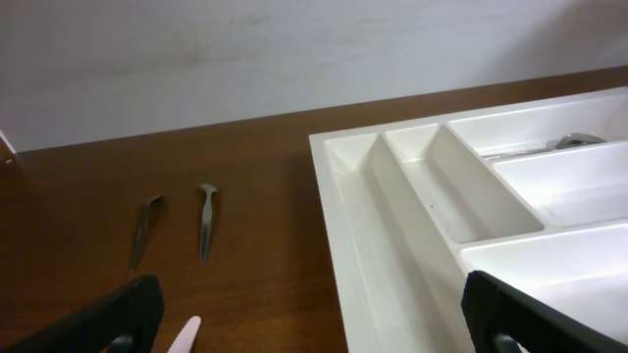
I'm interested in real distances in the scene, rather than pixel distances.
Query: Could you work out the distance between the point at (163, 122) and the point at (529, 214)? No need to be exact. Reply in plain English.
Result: It comes to 58 centimeters.
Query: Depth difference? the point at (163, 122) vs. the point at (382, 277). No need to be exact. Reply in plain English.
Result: Around 30 centimeters deeper.
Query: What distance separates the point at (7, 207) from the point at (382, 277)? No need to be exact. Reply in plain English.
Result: About 52 centimeters.
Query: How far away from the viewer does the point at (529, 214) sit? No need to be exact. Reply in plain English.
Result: It's about 28 centimeters away.
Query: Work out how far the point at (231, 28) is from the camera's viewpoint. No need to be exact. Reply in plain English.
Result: The depth is 52 centimeters.
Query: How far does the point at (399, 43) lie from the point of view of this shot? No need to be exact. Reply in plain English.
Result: I'd say 56 centimeters.
